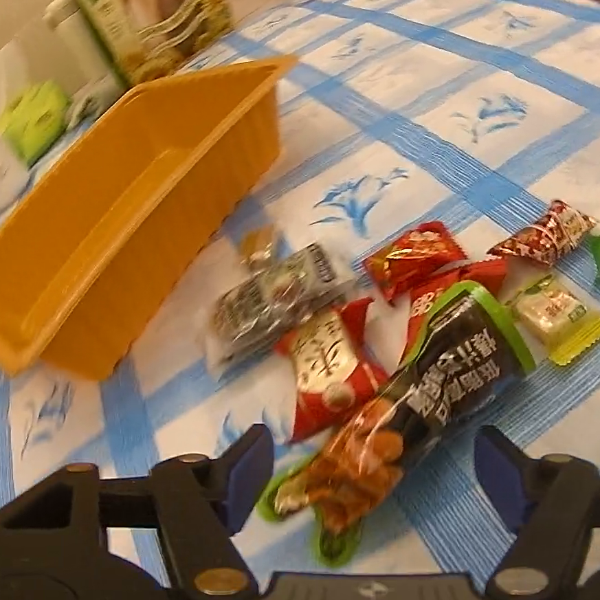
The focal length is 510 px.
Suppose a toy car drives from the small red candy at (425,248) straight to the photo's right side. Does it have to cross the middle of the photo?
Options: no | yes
no
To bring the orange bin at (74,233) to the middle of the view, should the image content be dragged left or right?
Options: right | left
right
